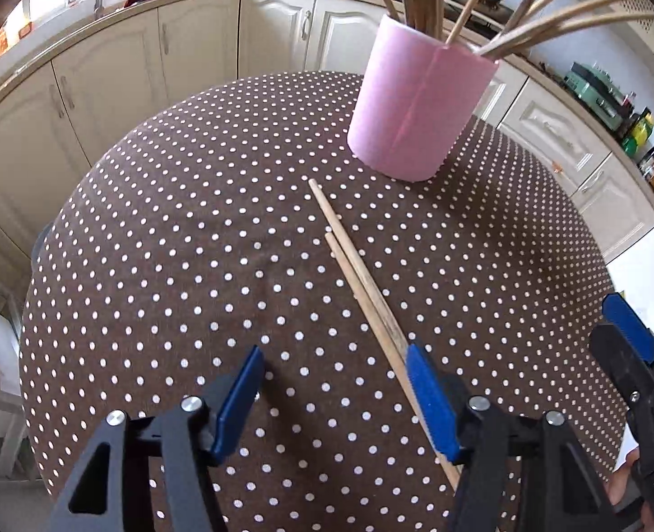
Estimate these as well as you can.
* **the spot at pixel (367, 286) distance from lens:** 6.1 inches
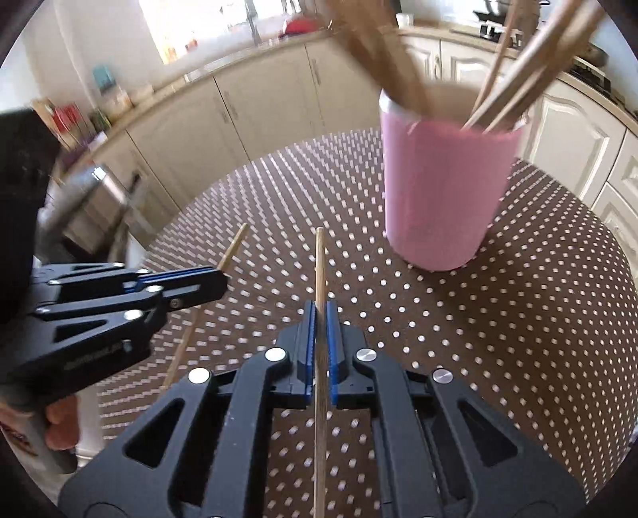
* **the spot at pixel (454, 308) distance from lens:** 5.5 inches
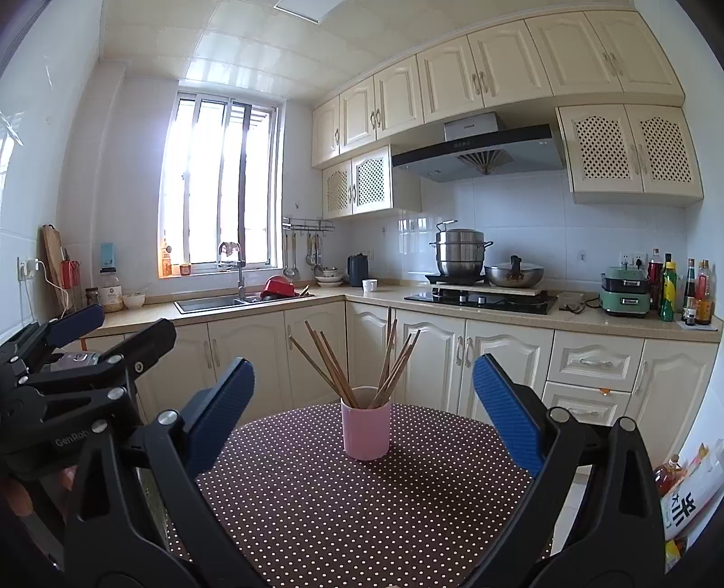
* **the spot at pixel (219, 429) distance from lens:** 3.0 inches
